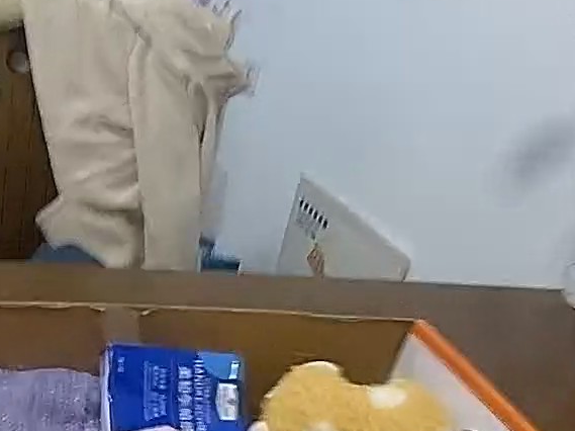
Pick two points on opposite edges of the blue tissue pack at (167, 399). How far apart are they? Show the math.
True span ≈ 7.3 cm
Edge pixels: (102, 393), (243, 407)
Apparent span = √((243 − 102)² + (407 − 393)²) = 142 px
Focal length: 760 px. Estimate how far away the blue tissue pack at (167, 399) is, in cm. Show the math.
Distance = focal length × true span ÷ apparent span = 760 × 7.3 ÷ 142 = 39.1 cm
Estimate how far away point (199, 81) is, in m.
1.03
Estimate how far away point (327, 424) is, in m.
0.38
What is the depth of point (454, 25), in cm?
114.4
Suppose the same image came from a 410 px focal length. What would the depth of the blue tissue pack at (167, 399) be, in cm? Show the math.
Distance = focal length × true span ÷ apparent span = 410 × 7.3 ÷ 142 = 21.1 cm
